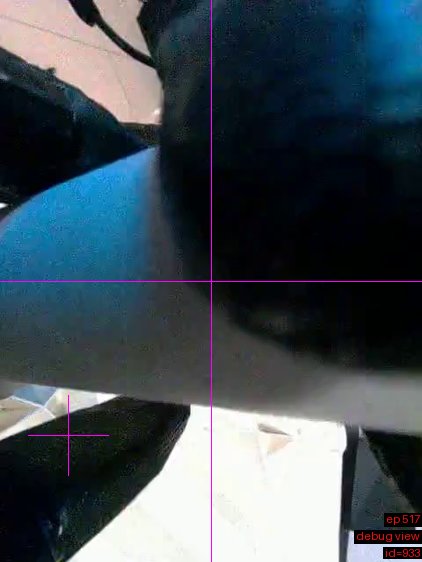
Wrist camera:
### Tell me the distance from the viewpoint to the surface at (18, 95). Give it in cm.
roughly 5.1 centimetres

